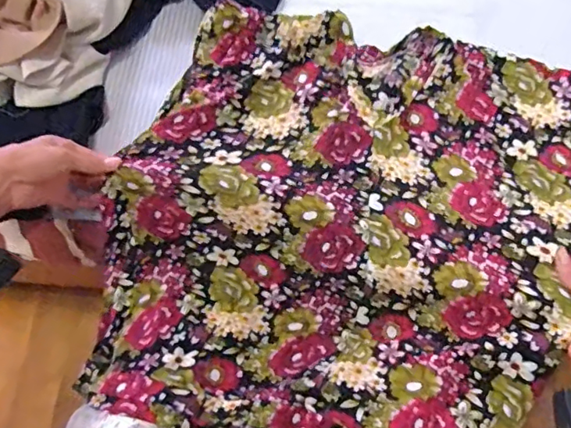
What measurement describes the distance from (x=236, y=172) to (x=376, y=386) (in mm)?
283

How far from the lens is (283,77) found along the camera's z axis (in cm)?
69.0

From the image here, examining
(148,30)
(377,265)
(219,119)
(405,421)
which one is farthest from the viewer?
(148,30)

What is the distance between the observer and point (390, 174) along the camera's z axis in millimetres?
629

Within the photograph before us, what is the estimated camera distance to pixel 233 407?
57.1cm

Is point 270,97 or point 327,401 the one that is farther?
point 270,97

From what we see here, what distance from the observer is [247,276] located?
0.64 meters

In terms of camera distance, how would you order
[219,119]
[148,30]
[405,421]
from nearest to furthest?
[405,421]
[219,119]
[148,30]

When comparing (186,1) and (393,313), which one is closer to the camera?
(393,313)

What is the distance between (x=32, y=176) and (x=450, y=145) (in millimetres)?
466

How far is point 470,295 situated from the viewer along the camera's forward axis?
1.814ft

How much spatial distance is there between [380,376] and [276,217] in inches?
8.28

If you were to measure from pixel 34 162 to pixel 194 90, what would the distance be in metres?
0.21

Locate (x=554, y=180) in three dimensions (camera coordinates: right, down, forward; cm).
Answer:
(31.3, -3.8, 60.2)

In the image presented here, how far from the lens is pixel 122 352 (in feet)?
1.91

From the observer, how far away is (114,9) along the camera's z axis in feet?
2.18

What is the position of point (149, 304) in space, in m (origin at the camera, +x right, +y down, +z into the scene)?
(-0.156, 0.106, 0.616)

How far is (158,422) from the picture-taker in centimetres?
53.5

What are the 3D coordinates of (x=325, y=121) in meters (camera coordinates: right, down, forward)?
(0.050, -0.112, 0.650)

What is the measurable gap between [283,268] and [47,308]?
0.66 m

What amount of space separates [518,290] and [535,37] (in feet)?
1.31

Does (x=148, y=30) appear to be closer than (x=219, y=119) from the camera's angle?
No

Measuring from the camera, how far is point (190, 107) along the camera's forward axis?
645mm
